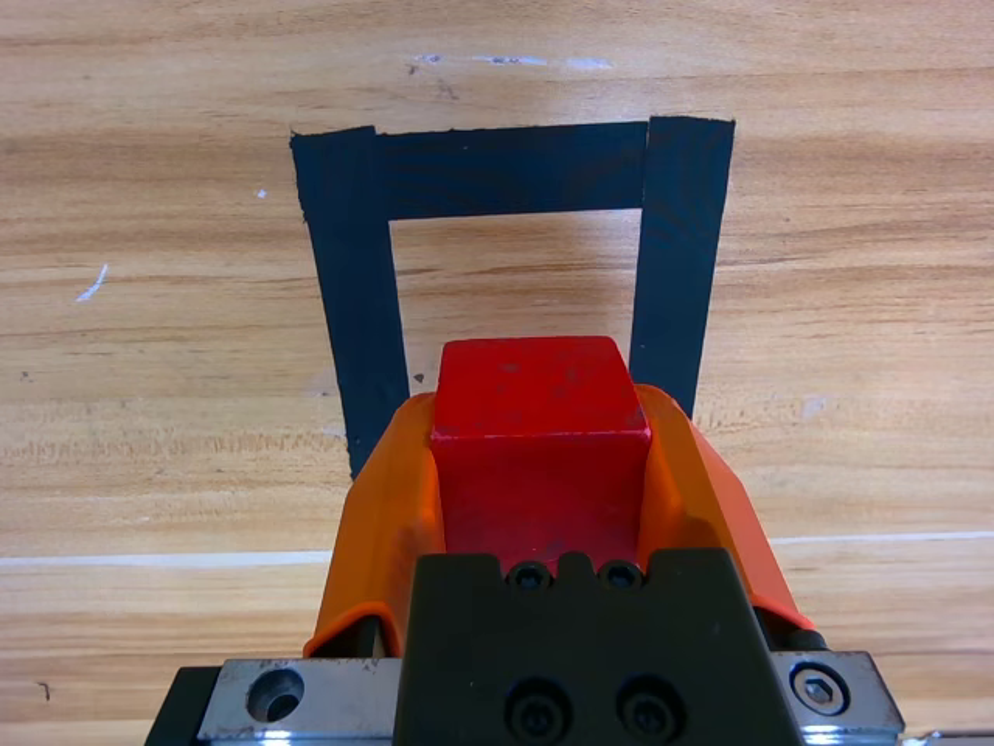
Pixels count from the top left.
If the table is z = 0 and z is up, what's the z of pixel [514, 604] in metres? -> 0.099 metres.
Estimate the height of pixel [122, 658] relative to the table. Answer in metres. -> 0.000 metres.
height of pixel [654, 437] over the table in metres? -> 0.055 metres.
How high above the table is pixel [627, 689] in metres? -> 0.110 metres.
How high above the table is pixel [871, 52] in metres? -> 0.000 metres.
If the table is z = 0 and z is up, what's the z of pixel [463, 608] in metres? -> 0.100 metres.
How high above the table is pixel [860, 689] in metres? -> 0.106 metres.
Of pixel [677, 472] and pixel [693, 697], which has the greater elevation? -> Pixel [693, 697].
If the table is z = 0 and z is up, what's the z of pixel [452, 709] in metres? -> 0.112 metres.
